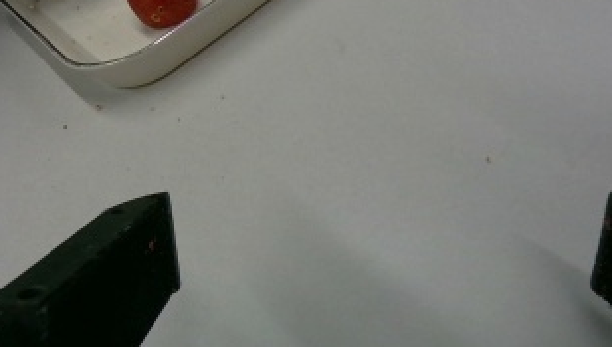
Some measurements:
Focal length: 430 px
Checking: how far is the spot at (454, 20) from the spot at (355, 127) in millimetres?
64

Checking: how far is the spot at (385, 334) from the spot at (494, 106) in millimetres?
81

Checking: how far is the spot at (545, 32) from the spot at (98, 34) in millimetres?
201

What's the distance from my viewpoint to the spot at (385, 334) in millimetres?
104

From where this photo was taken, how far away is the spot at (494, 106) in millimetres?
136

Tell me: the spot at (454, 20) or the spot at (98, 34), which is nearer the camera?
spot at (454, 20)

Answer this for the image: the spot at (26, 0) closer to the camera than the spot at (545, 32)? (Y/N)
N

